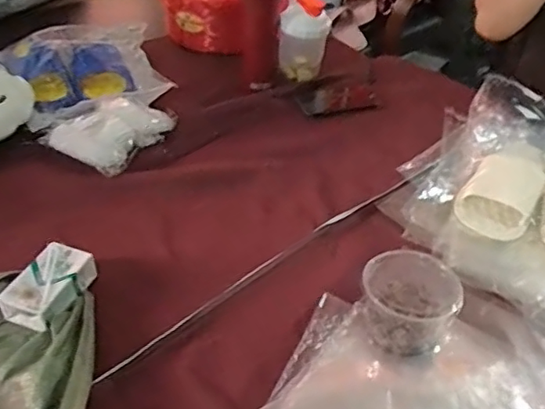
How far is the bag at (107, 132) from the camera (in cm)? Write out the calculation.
Endpoints: (39, 140), (176, 118)
Real size ≈ 24.2 cm
Apparent size = √((176 - 39)² + (140 - 118)²) = 139 px
Focal length ≈ 580 px
Depth = focal length × real size / apparent size = 580 × 24.2 / 139 = 101.0 cm
